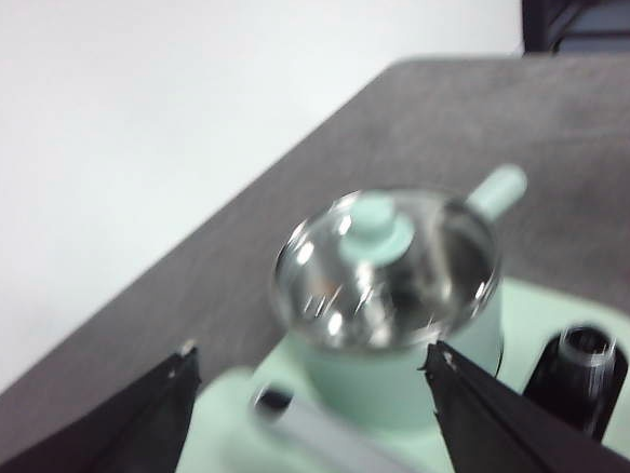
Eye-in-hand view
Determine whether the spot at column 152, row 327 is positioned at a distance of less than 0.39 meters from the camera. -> no
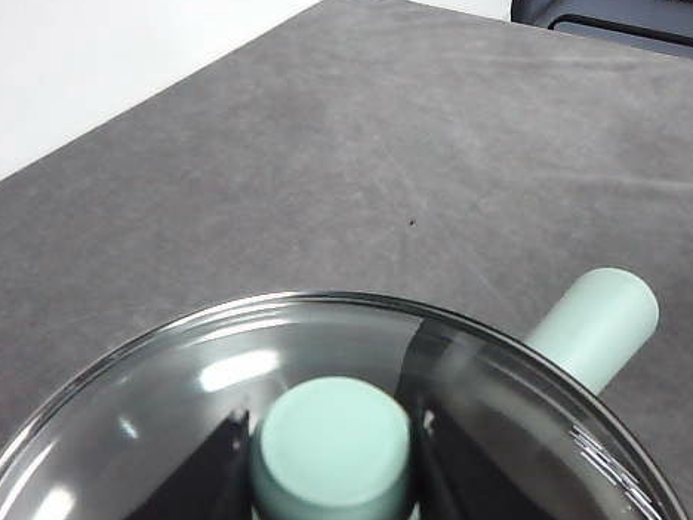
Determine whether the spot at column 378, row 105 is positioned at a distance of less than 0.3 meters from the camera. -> no
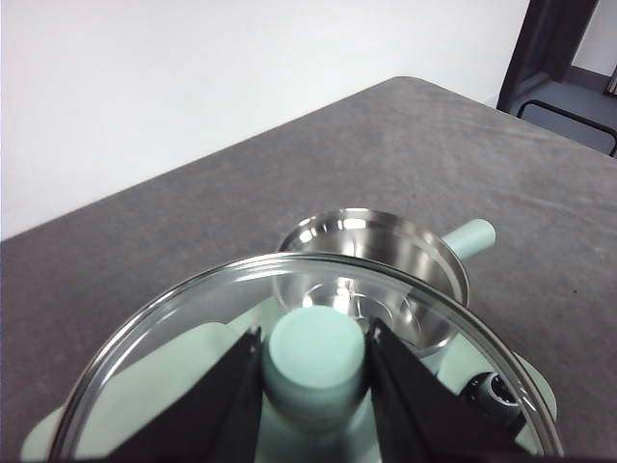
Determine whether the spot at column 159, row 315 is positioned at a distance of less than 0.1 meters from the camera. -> no
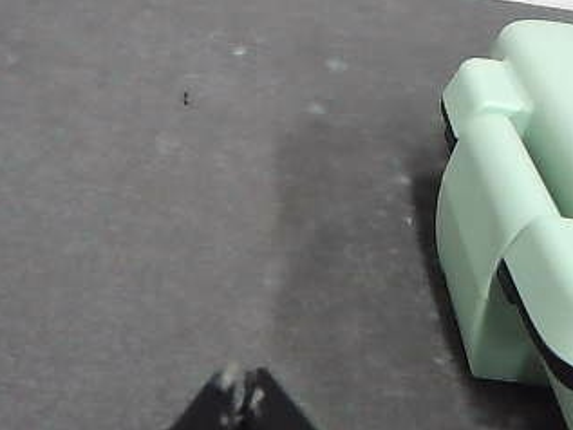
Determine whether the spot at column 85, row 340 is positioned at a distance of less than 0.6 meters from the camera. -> yes
